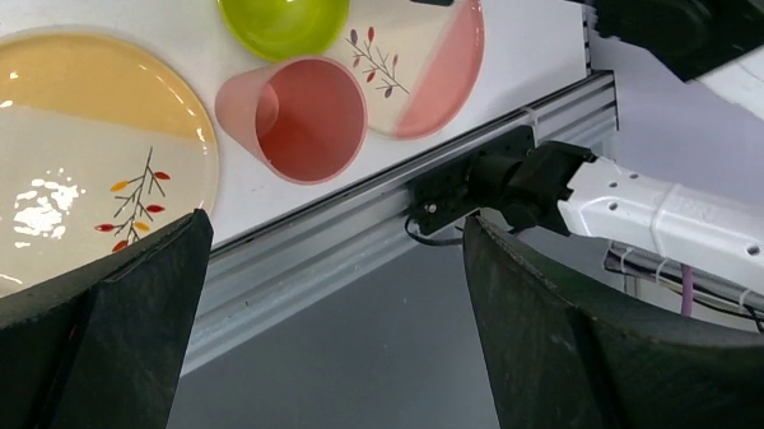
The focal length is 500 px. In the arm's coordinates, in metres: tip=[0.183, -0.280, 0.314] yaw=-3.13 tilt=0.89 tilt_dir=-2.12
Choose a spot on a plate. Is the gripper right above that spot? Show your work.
Plate: at (83, 148)
Spot straight below the gripper: (141, 133)
Gap right in the image ≈ -0.041 m
Gap up in the image ≈ -0.009 m
Image right, in the arm's axes = (cos(yaw), sin(yaw)) = (cos(-3.13), sin(-3.13)) = (-1.000, -0.012)
Image up, in the arm's axes = (-sin(yaw), cos(yaw)) = (0.012, -1.000)
Move = gap right × image right + gap up × image up = -0.041 × (-1.000, -0.012) + (-0.009) × (0.012, -1.000) = (0.041, 0.009) m
Target = tip + move = (0.183, -0.280) + (0.041, 0.009) = (0.224, -0.271) m
Length of the move = √(0.041² + 0.009²) = 0.042 m
Lined up (within 0.02 m)? 0.042 ≥ 0.02, so no
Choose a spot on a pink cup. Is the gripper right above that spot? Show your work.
Pink cup: at (296, 113)
Spot straight below the gripper: (141, 133)
Gap right in the image ≈ 0.115 m
Gap up in the image ≈ 0.016 m
Image right, in the arm's axes = (cos(yaw), sin(yaw)) = (cos(-3.13), sin(-3.13)) = (-1.000, -0.012)
Image up, in the arm's axes = (-sin(yaw), cos(yaw)) = (0.012, -1.000)
Move = gap right × image right + gap up × image up = 0.115 × (-1.000, -0.012) + 0.016 × (0.012, -1.000) = (-0.115, -0.017) m
Target = tip + move = (0.183, -0.280) + (-0.115, -0.017) = (0.068, -0.297) m
Length of the move = √((-0.115)² + (-0.017)²) = 0.116 m
Lined up (within 0.02 m)? 0.116 ≥ 0.02, so no
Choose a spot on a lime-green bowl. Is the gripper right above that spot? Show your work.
Lime-green bowl: at (284, 12)
Spot straight below the gripper: (141, 133)
Gap right in the image ≈ 0.114 m
Gap up in the image ≈ 0.101 m
Image right, in the arm's axes = (cos(yaw), sin(yaw)) = (cos(-3.13), sin(-3.13)) = (-1.000, -0.012)
Image up, in the arm's axes = (-sin(yaw), cos(yaw)) = (0.012, -1.000)
Move = gap right × image right + gap up × image up = 0.114 × (-1.000, -0.012) + 0.101 × (0.012, -1.000) = (-0.113, -0.102) m
Target = tip + move = (0.183, -0.280) + (-0.113, -0.102) = (0.070, -0.382) m
Length of the move = √((-0.113)² + (-0.102)²) = 0.152 m
Lined up (within 0.02 m)? 0.152 ≥ 0.02, so no
